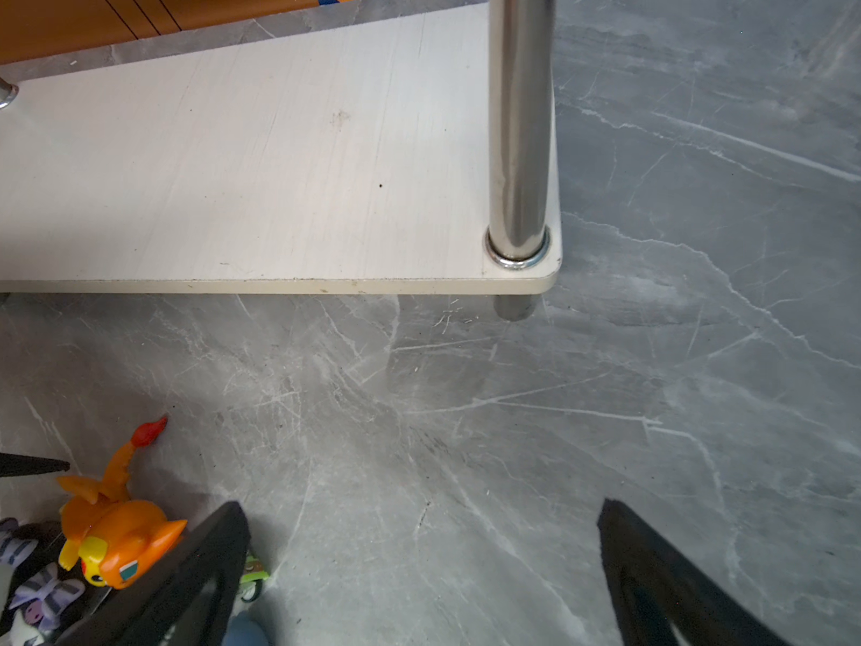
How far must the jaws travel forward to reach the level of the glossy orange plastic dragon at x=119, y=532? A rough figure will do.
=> ~6 cm
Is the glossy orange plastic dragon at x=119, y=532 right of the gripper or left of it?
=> Left
